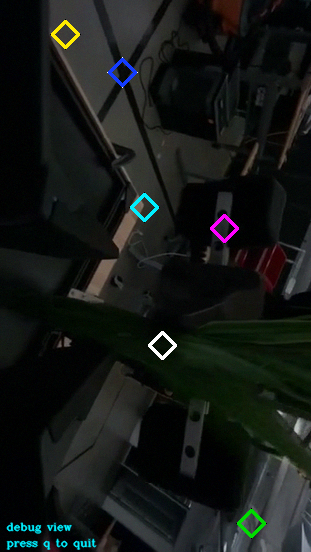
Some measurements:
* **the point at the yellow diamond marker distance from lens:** 1.35 meters
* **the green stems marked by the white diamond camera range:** 0.10 meters
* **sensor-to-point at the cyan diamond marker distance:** 2.85 meters
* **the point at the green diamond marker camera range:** 4.20 meters
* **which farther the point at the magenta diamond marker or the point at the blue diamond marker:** The point at the blue diamond marker
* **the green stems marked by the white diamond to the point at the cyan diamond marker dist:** 2.85 meters
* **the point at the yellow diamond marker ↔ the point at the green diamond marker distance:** 6.01 meters
